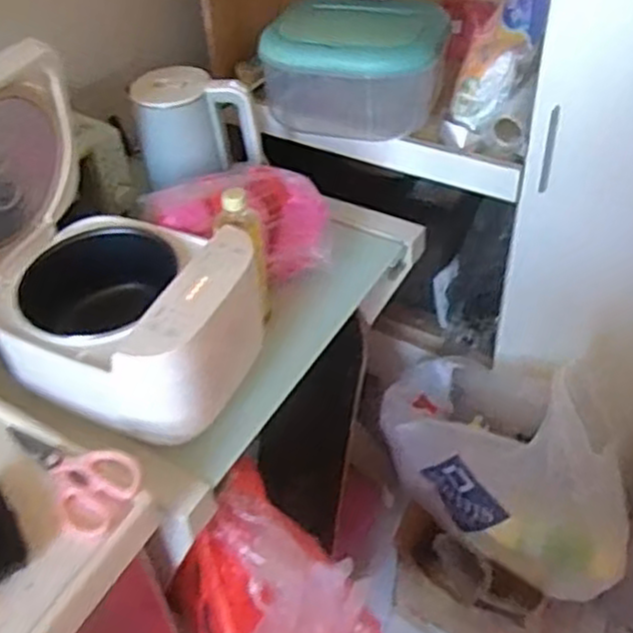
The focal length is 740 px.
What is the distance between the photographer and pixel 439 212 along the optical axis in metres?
1.36

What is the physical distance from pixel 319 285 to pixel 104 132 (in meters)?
0.39

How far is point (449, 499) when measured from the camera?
4.075 feet

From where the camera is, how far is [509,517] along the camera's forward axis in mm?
1202

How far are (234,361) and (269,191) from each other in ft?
0.87

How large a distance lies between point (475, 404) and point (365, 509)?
31.0cm

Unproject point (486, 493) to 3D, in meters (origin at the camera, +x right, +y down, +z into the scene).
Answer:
(0.262, 0.272, 1.207)

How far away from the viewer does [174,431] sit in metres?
0.84

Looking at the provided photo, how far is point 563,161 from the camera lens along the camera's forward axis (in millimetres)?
1039

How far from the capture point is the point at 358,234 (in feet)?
3.69

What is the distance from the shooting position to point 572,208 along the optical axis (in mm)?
1074

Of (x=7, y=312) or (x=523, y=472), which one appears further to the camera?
(x=523, y=472)

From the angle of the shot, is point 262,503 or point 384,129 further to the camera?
point 384,129

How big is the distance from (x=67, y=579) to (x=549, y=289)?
0.81 metres

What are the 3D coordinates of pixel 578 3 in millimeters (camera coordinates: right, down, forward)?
(317, -379, 894)

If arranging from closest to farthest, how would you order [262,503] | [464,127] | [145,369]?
[145,369], [262,503], [464,127]

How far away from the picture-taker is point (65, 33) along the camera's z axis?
1.15 metres

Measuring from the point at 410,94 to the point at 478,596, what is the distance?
0.79 m

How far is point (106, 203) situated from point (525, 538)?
82.0cm

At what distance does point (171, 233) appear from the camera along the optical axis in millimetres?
922

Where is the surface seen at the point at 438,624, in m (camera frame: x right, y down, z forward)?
(0.209, 0.533, 1.365)

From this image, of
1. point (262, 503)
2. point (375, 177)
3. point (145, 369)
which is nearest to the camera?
point (145, 369)

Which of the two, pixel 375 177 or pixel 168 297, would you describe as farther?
pixel 375 177
